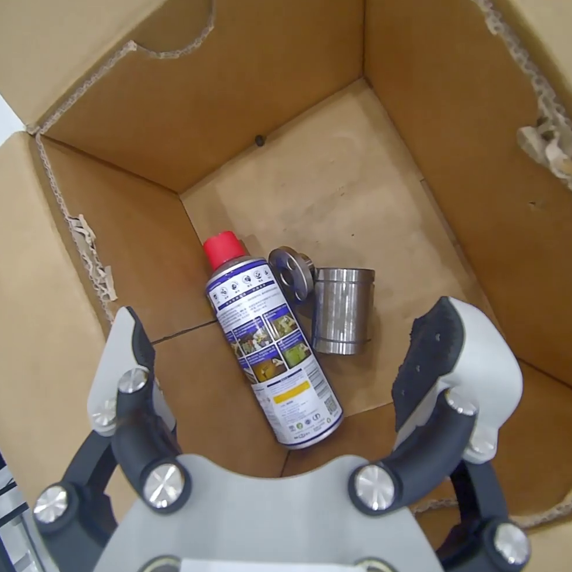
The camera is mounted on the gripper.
The spray can seen at x=269, y=341 is how far from the metal flanged cylinder seen at x=339, y=315? Use a full sentence.
The distance of the metal flanged cylinder seen at x=339, y=315 from the spray can seen at x=269, y=341 is about 6.1 cm.
For a two-finger grasp, how wide is the spray can seen at x=269, y=341? Use a full sentence.
The spray can seen at x=269, y=341 has a width of 6.0 cm.
How long does the spray can seen at x=269, y=341 measure from end to end? Use a full sentence.
Measured end to end, the spray can seen at x=269, y=341 is approximately 19.4 cm.
Compute the depth of the spray can seen at x=269, y=341 in camera coordinates. Use a full sentence.
The spray can seen at x=269, y=341 lies at roughly 22.5 cm from the camera.
